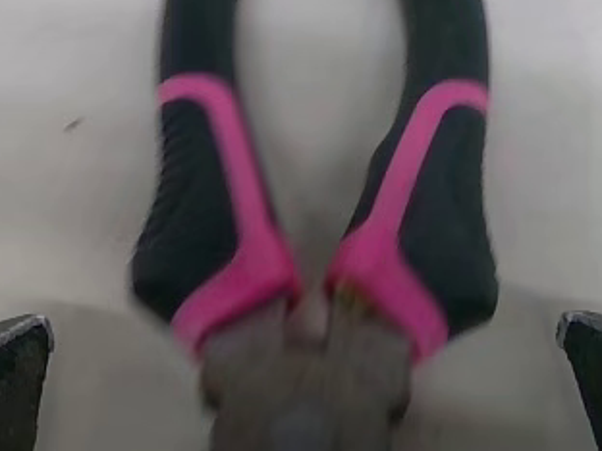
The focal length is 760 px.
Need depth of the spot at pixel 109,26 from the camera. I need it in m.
0.139 m.
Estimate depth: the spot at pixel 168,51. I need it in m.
0.122 m.
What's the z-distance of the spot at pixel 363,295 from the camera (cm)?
9.9 cm.
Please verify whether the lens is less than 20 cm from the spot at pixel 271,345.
Yes.
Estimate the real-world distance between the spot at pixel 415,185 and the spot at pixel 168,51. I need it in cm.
4.5 cm.
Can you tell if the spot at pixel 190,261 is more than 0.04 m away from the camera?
Yes.
